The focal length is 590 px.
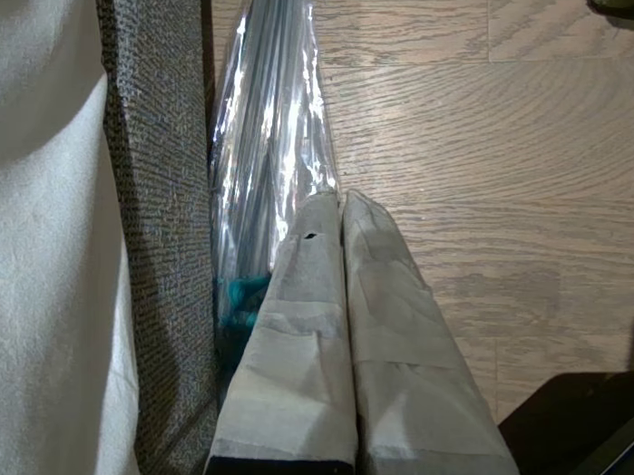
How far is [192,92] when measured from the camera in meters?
0.403

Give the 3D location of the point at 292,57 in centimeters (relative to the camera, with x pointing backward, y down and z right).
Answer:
(-53.9, -16.4, -2.3)

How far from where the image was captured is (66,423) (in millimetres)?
176

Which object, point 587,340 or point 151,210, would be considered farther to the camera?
point 587,340

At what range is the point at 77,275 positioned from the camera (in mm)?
188

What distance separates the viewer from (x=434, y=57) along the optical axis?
560mm

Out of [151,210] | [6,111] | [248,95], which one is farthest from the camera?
[248,95]

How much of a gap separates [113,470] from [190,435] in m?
0.137

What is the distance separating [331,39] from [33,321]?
46.2cm

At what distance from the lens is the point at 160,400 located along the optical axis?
0.298m

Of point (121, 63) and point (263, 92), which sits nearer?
point (121, 63)

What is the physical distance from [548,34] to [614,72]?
7.0cm

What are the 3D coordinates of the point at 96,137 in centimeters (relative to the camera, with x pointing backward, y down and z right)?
(-21.6, -3.8, -8.3)

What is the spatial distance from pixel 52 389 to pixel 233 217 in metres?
0.344

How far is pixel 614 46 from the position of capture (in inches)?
22.02

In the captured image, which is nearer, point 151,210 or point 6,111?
point 6,111

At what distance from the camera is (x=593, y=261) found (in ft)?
1.863

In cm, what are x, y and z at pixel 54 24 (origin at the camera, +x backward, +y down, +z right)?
(-18.6, -6.9, -8.5)

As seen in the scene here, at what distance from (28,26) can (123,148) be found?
92 millimetres

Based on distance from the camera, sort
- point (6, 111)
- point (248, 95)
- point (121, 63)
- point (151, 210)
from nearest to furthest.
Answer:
point (6, 111) < point (121, 63) < point (151, 210) < point (248, 95)

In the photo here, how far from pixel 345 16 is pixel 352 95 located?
0.244 ft

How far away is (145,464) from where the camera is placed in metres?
0.274

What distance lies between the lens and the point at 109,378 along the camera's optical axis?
21.9 centimetres
